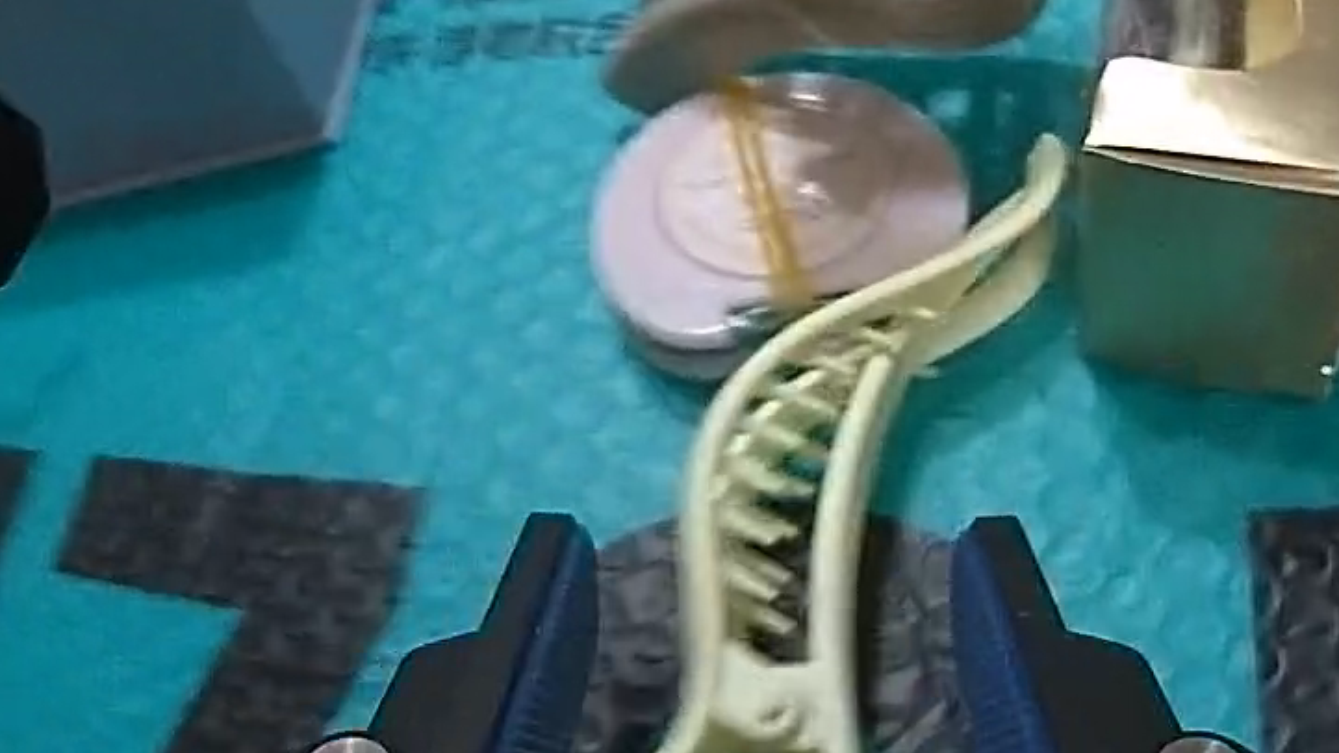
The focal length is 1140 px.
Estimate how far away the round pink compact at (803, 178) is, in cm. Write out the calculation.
Real size: about 5.4 cm
Edge pixels: (602, 293), (918, 113)
Size in pixels = sqrt((918 - 602)^2 + (293 - 113)^2) = 364 px
Distance from the camera = focal length * real size / size in pixels = 1140 * 5.4 / 364 = 16.9 cm
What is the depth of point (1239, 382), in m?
0.14
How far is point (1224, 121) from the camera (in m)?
0.12
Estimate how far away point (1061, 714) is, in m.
0.08
